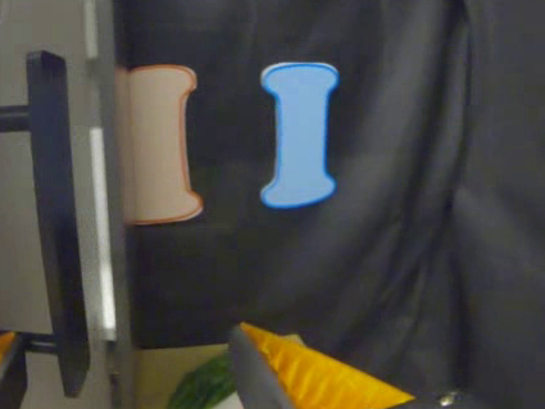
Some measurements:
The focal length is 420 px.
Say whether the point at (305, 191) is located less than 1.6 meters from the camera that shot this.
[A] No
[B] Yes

[B] Yes

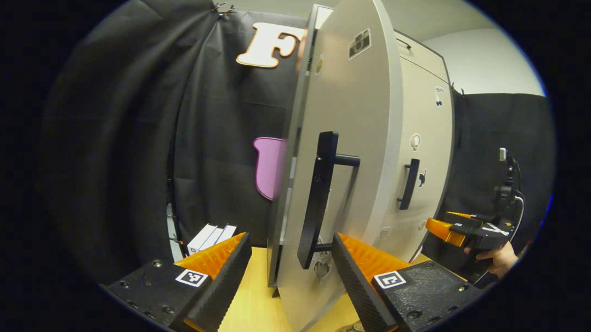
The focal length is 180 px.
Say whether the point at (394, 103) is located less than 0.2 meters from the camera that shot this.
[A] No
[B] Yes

[B] Yes

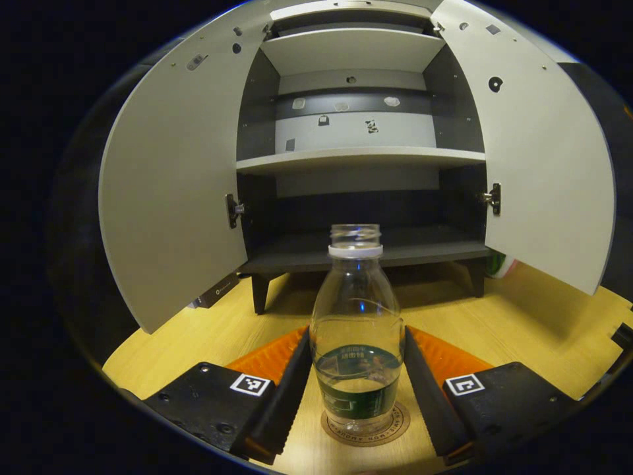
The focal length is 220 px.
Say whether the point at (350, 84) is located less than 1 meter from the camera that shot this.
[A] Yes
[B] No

[A] Yes

